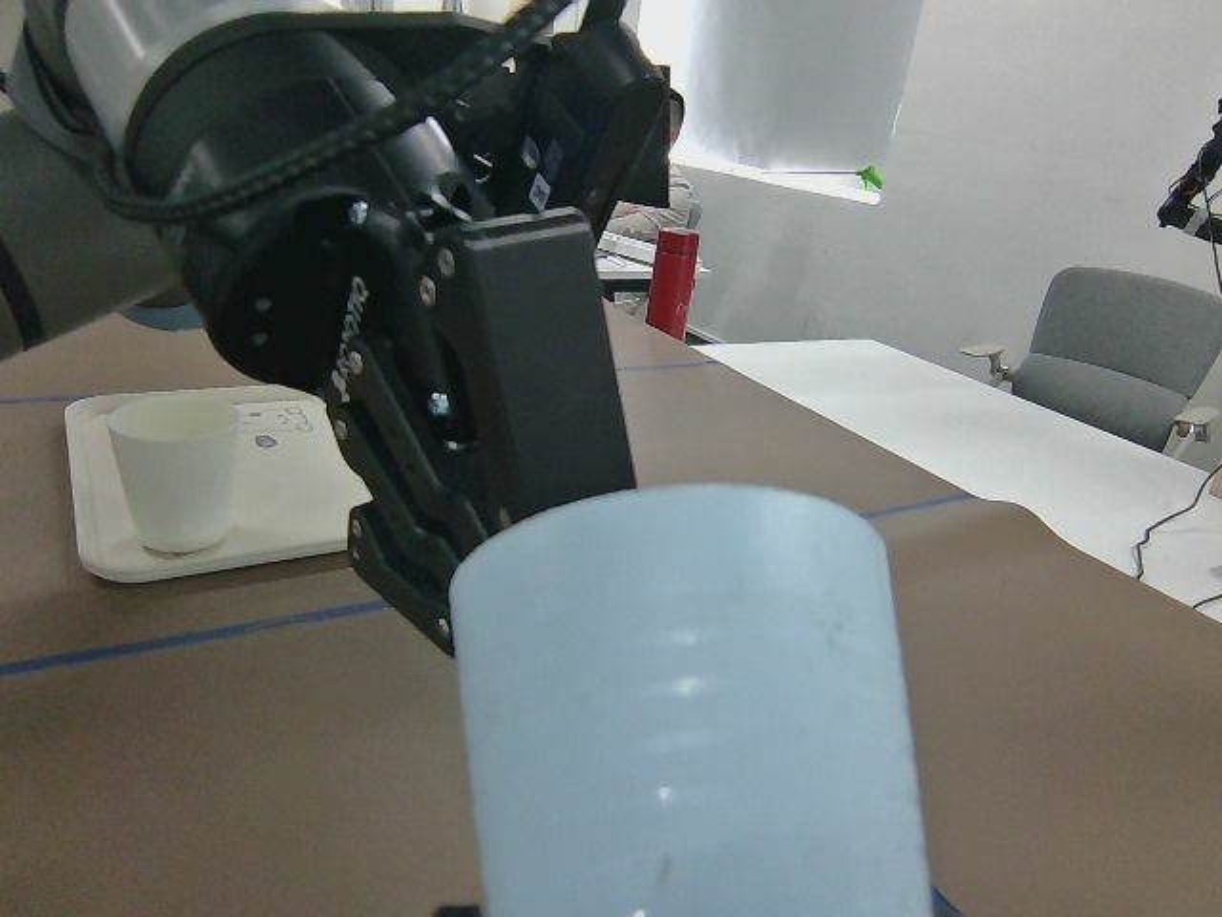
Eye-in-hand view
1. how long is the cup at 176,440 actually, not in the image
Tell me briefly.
close to 10.1 cm
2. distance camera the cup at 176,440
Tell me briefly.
Looks like 52.3 cm.
